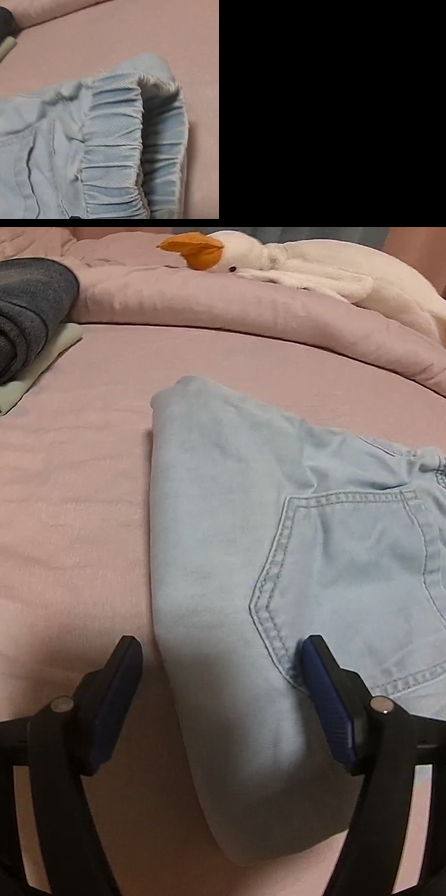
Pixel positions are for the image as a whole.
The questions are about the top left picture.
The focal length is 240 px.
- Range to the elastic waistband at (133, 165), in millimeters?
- Roughly 98 millimeters
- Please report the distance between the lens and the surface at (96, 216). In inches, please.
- Roughly 3.7 inches
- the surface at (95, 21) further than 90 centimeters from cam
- Nope
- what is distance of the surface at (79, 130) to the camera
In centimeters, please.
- Roughly 16.3 centimeters
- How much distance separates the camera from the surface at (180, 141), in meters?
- Roughly 0.130 meters
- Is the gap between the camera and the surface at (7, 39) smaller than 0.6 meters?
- Yep
